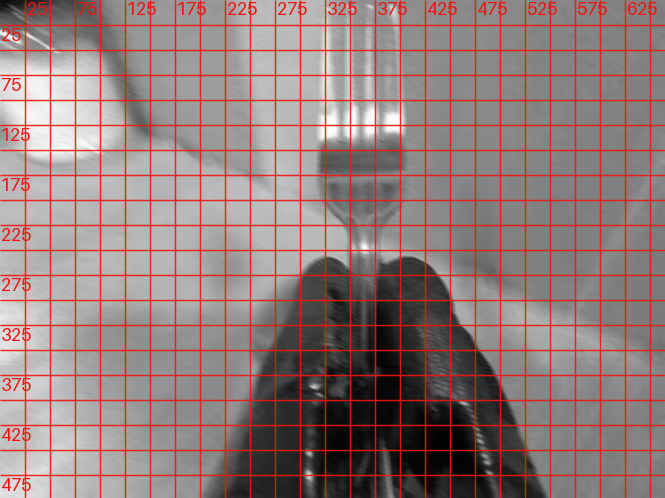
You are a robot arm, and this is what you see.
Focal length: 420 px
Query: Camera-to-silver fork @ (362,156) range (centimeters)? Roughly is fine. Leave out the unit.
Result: 11
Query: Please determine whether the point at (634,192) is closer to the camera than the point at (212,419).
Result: Yes
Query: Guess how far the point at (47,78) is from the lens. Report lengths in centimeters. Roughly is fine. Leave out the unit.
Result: 37
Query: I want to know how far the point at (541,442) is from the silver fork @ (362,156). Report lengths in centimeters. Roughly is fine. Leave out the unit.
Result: 16
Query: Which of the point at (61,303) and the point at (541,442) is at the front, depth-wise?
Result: point at (541,442)
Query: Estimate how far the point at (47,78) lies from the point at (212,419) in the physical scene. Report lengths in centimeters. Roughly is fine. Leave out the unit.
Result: 35
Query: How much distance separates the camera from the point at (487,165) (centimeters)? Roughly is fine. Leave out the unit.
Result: 21
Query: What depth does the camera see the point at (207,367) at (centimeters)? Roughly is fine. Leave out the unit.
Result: 23
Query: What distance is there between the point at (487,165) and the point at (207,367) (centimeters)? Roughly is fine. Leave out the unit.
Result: 18
